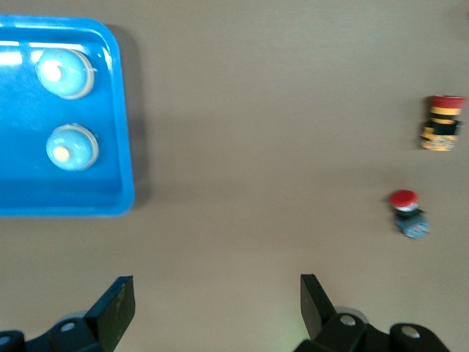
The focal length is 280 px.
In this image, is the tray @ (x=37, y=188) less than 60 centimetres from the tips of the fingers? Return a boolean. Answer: True
